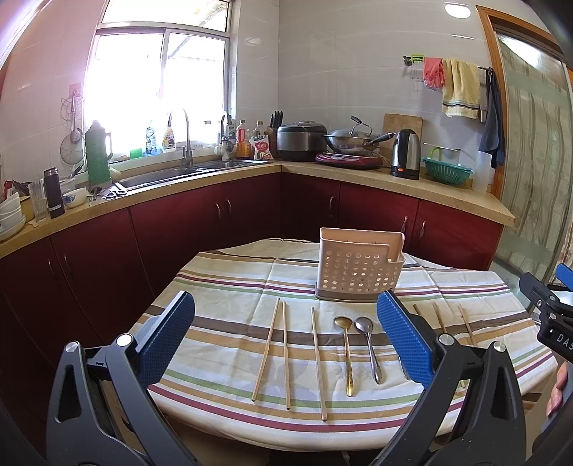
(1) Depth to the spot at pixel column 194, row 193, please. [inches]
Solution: 31.9
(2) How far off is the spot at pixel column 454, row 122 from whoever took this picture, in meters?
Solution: 0.886
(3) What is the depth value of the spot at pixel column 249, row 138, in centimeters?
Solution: 136.1
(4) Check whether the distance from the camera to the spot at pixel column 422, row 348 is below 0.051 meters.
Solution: no
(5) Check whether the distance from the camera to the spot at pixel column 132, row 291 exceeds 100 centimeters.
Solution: no
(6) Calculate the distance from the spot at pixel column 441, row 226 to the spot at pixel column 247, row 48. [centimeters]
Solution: 181.3
